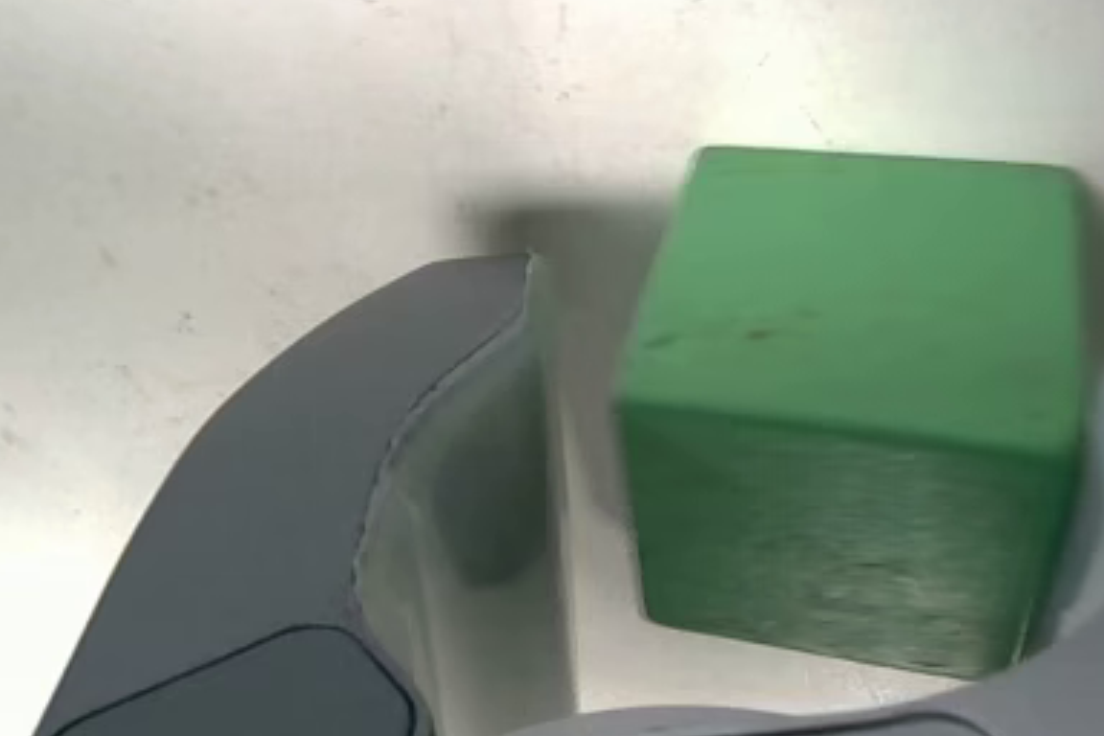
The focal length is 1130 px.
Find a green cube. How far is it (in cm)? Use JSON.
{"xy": [863, 401], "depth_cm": 9.5}
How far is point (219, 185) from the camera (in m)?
0.155
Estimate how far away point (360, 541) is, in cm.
8.2
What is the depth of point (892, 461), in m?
0.093
